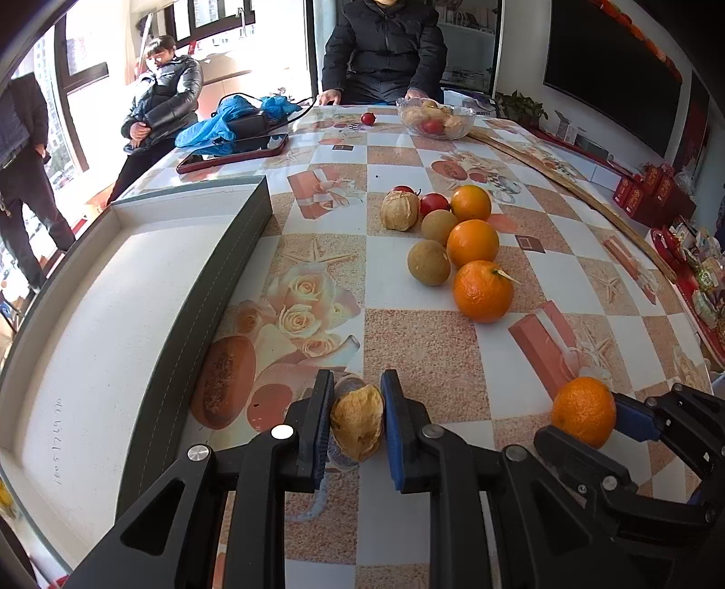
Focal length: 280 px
To line the small husked fruit at (429, 264) up vertically with the phone in the picture, must the small husked fruit at (429, 264) slide to the right?
A. no
B. yes
A
If this image were a map with north pointing down, which of the small husked fruit at (429, 264) or the phone would lie further north?
A. the small husked fruit
B. the phone
A
Which way, leftward or rightward in the camera's view, must the small husked fruit at (429, 264) be slid to knock into the phone?
A. leftward
B. rightward
A
If a depth map placed the small husked fruit at (429, 264) at the distance where the phone really is, would the mapped distance for the small husked fruit at (429, 264) be too high or too low?
A. too low
B. too high
B
A time-of-flight sensor at the camera times light round trips. Which gives the shorter round trip: the phone or the small husked fruit at (429, 264)?
A. the phone
B. the small husked fruit
B
